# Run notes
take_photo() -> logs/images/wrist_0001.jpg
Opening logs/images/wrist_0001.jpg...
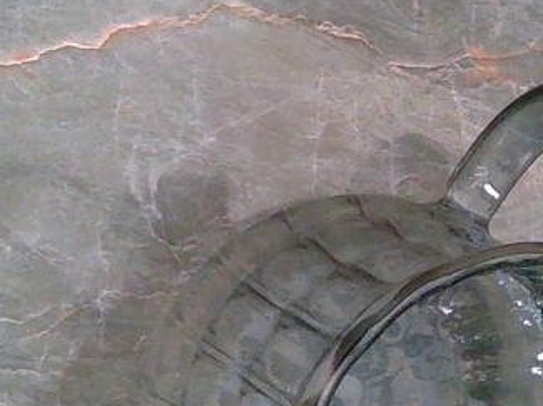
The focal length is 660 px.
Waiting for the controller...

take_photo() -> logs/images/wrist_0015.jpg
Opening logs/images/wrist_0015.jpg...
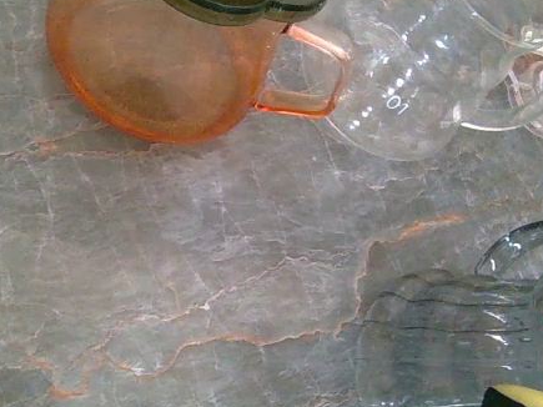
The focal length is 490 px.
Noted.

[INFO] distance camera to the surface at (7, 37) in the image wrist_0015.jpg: 21.4 cm
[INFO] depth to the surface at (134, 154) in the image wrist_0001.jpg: 17.4 cm
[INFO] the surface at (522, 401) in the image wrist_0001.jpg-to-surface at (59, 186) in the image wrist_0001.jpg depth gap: 3.2 cm
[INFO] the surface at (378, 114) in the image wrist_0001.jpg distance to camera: 18.3 cm
